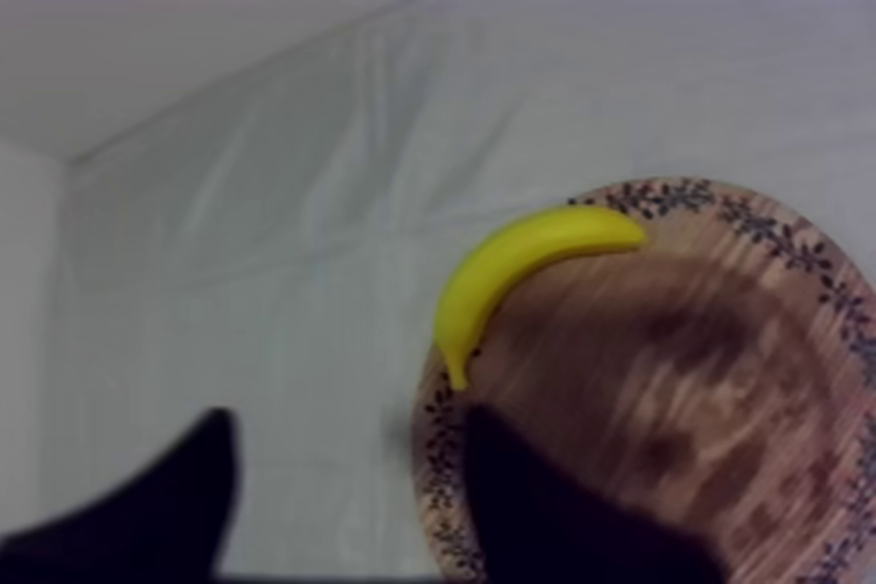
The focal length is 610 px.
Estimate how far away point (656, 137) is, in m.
0.35
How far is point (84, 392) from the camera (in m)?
0.60
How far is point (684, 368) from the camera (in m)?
0.31
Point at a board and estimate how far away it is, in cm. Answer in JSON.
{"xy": [673, 375], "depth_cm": 31.7}
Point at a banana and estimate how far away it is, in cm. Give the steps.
Position in the image: (517, 264)
Edge pixels: (435, 345), (604, 209)
Size in the image = sqrt((604 - 435)^2 + (345 - 209)^2) = 217 px
Physical size: about 13.2 cm
Distance from the camera = focal length * physical size / size in the image = 610 * 13.2 / 217 = 37.1 cm
